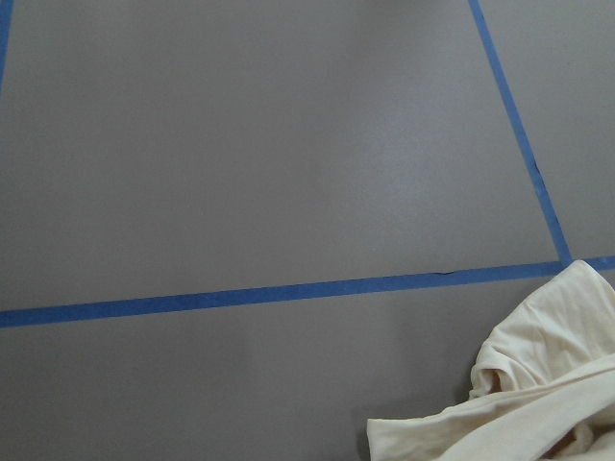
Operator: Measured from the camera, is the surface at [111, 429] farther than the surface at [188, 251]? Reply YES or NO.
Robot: NO.
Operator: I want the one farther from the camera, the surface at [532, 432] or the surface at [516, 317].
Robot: The surface at [516, 317].
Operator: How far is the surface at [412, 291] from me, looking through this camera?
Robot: 30.2 centimetres.
